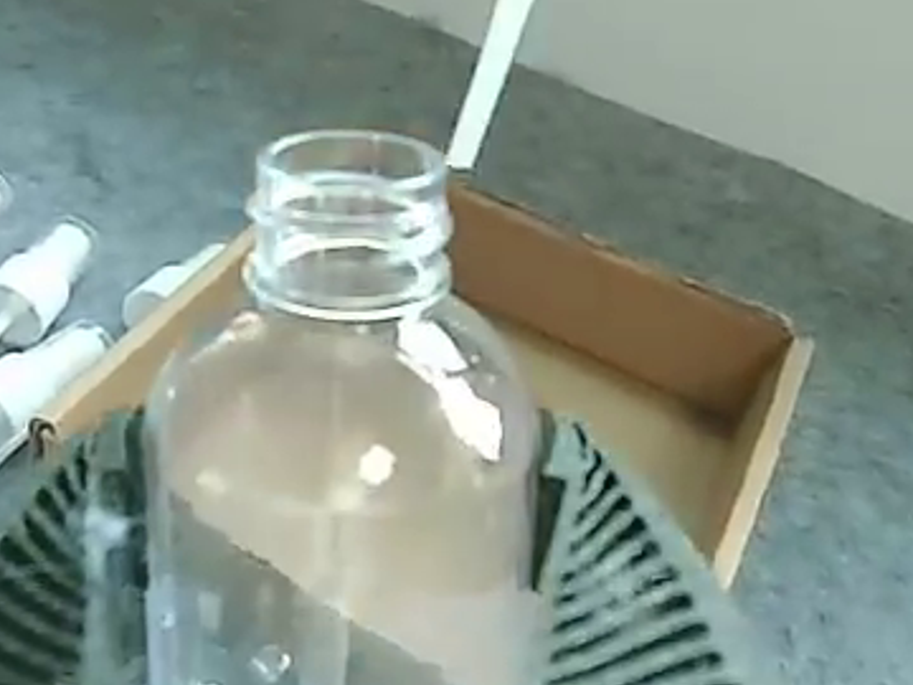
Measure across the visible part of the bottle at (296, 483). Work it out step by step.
Physical span ~ 3.6 cm
Endpoints: (150, 483), (531, 483)
Span in pixels = 531 - 150 = 381 px
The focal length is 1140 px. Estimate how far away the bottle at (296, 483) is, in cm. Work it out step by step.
Depth = focal length * physical span / span in pixels = 1140 * 3.6 / 381 = 10.8 cm
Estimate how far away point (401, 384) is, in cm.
10.2
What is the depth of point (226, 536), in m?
0.103
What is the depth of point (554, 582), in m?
0.098
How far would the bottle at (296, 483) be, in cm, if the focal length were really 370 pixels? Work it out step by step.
Depth = focal length * physical span / span in pixels = 370 * 3.6 / 381 = 3.5 cm
